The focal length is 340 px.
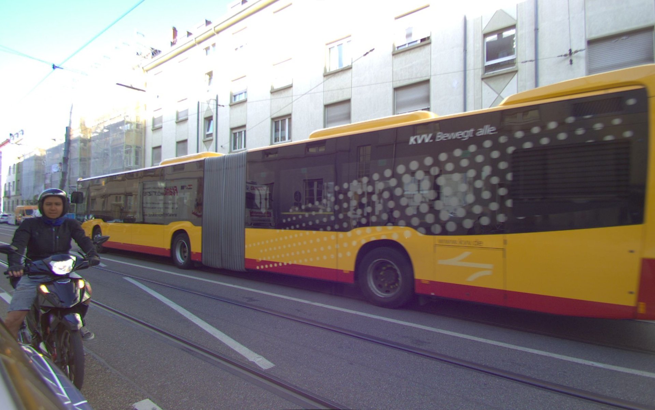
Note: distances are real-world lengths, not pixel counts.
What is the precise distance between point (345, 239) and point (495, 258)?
7.57ft

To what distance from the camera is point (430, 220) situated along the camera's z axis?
5.00 metres

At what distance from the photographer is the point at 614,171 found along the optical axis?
374cm

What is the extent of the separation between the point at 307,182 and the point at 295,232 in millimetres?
3043

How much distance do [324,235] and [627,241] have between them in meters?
3.99

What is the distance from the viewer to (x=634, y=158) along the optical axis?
143 inches

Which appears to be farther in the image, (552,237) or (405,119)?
(405,119)

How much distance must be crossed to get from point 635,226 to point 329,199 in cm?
575

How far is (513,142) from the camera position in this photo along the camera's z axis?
4253mm

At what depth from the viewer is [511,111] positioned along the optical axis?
4.29 meters

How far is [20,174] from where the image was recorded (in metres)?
61.8

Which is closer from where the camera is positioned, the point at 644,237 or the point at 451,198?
the point at 644,237

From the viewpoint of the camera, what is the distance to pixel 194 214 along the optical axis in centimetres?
859

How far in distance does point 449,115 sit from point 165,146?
28721mm

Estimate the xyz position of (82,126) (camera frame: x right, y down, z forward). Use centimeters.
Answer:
(-2780, -866, 3936)

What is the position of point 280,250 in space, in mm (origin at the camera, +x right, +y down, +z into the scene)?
(-811, 888, 6631)

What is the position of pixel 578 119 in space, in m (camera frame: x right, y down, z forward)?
(2.90, -0.93, 3.86)

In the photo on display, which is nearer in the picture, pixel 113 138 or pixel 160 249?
pixel 160 249

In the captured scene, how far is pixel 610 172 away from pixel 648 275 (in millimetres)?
1097

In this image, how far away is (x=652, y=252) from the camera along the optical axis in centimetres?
346

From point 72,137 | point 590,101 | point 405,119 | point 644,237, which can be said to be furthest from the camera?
point 72,137

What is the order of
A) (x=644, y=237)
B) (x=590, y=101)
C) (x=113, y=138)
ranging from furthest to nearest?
1. (x=113, y=138)
2. (x=590, y=101)
3. (x=644, y=237)

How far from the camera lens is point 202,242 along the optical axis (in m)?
8.35
